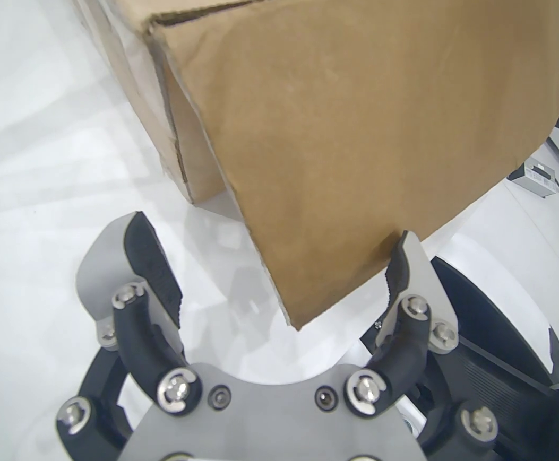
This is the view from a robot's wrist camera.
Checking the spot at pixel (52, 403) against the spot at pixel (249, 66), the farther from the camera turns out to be the spot at pixel (52, 403).
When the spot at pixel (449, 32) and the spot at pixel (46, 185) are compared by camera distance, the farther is the spot at pixel (46, 185).
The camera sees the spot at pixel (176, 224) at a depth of 20 cm.
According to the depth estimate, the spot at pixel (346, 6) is 8 cm from the camera.
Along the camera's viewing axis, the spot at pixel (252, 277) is 21 cm out.
